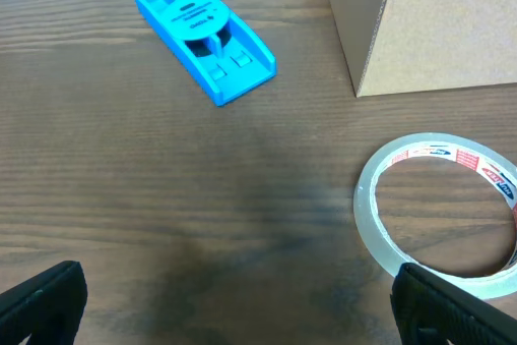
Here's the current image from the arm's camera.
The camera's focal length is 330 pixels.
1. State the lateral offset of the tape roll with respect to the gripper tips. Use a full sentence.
For the fingers to line up with the tape roll, the hand should shift 5.0 in right.
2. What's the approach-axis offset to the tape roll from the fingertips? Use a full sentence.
The gripper's remaining advance to be level with the tape roll is 4.2 in.
